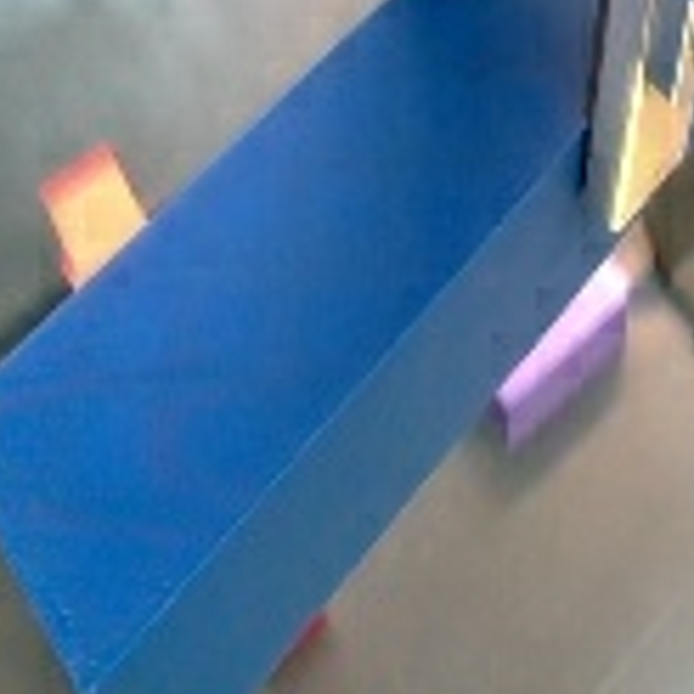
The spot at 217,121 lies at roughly 17.7 inches from the camera.
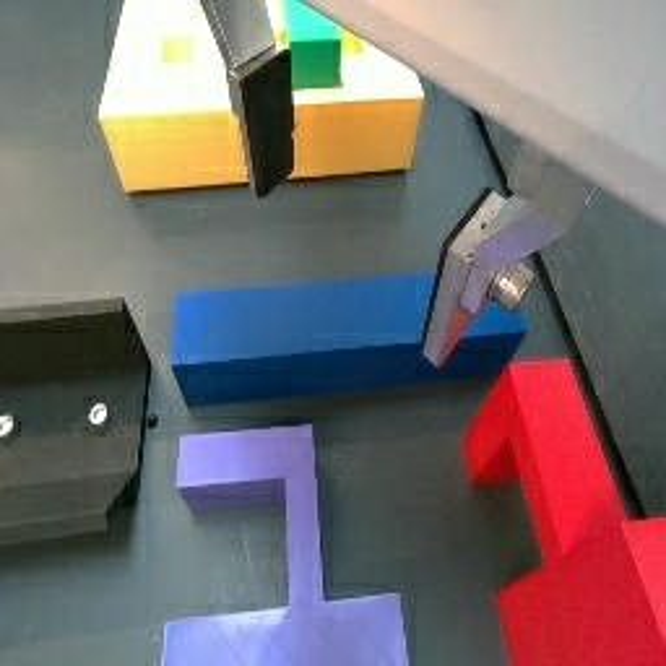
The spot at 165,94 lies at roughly 11.2 inches from the camera.
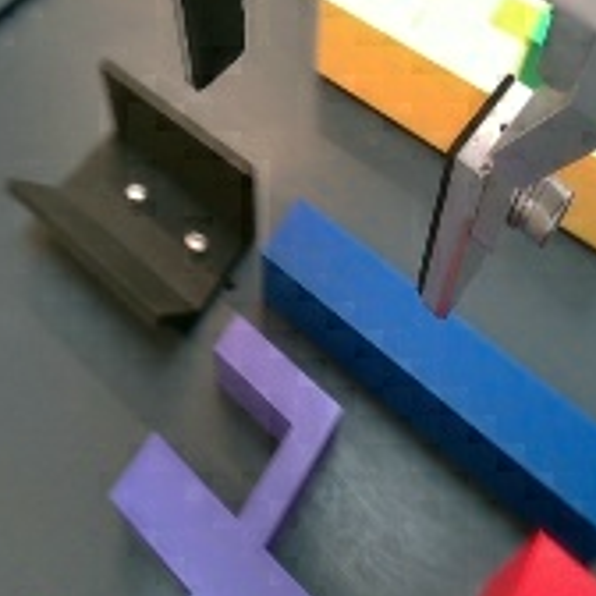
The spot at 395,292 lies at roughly 11.6 inches from the camera.
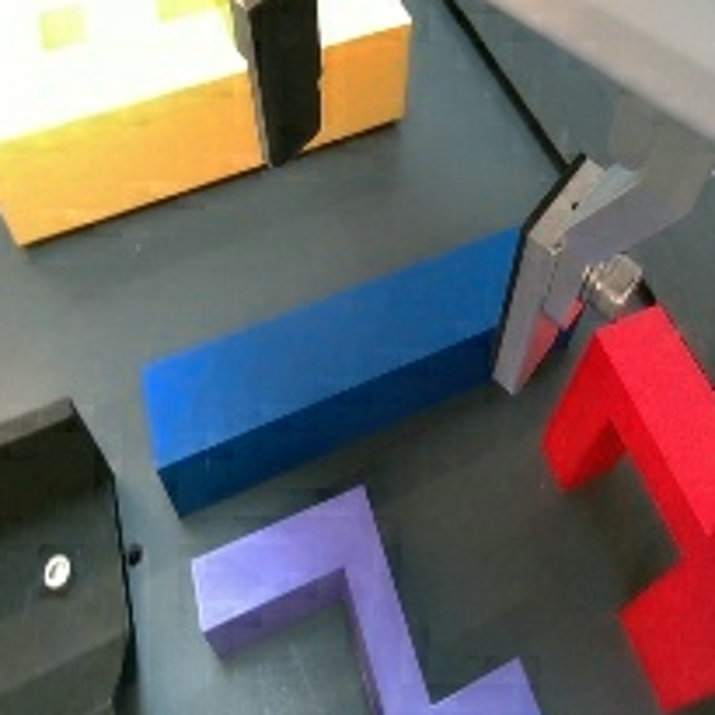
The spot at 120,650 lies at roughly 7.7 inches from the camera.
